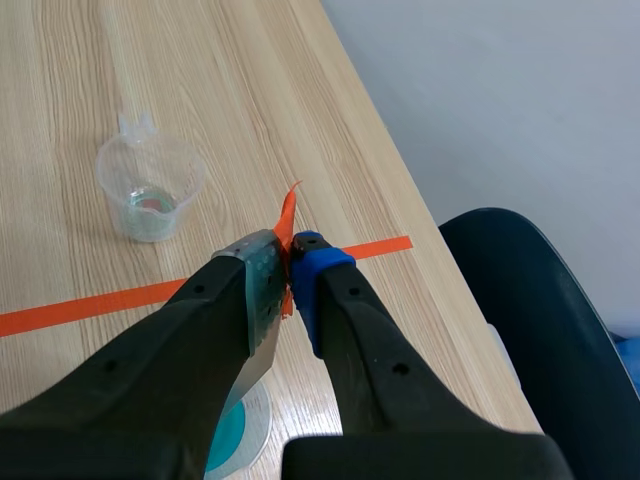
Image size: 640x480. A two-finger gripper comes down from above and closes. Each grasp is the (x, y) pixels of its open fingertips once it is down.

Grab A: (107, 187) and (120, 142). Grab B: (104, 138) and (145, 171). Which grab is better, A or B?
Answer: B

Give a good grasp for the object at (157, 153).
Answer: [[111, 237], [154, 205]]

